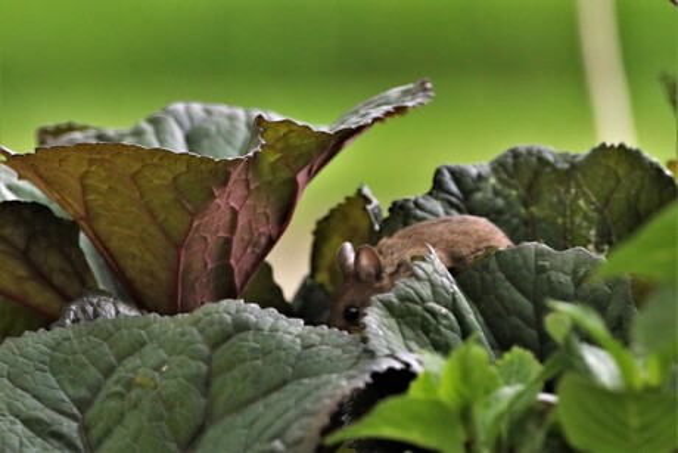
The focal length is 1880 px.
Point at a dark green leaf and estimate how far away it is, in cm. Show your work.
Position in the image: (538, 284)
Edges: (463, 291), (630, 295)
Span in the image = √((630 - 463)² + (295 - 291)²) = 167 px
Real span ≈ 5.8 cm
Distance from the camera = focal length × real span / span in the image = 1880 × 5.8 / 167 = 65.3 cm
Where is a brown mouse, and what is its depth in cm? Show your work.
Position in the image: (398, 260)
Edges: (335, 294), (493, 223)
Span in the image = √((493 - 335)² + (294 - 223)²) = 173 px
Real span ≈ 7.8 cm
Distance from the camera = focal length × real span / span in the image = 1880 × 7.8 / 173 = 84.8 cm
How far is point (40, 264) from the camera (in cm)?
76.5
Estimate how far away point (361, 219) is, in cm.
82.4
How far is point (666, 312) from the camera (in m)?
0.492
